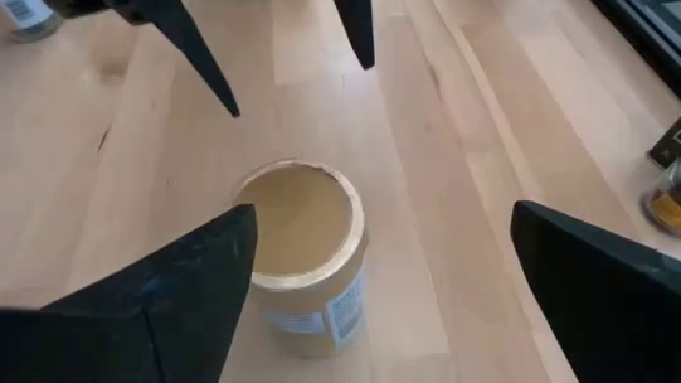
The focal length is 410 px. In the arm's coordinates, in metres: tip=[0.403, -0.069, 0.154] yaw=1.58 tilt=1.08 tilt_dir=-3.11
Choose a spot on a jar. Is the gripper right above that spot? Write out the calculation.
Jar: pixel (298, 256)
Where the gripper would land: (371, 372)
Gap right in the picture ~ -0.029 m
Gap up in the picture ~ 0.015 m
Picture right, in the arm's axes = (cos(yaw), sin(yaw)) = (cos(1.58), sin(1.58)) = (-0.009, 1.000)
Picture up, in the arm's axes = (-sin(yaw), cos(yaw)) = (-1.000, -0.009)
Move = gap right * picture right + gap up * picture up = -0.029 * (-0.009, 1.000) + 0.015 * (-1.000, -0.009) = (-0.015, -0.029) m
Target = tip + move = (0.403, -0.069) + (-0.015, -0.029) = (0.388, -0.098) m
Distance to move = sqrt((-0.015)**2 + (-0.029)**2) = 0.033 m
Lined up (within 0.02 m)? 0.033 >= 0.02, so no
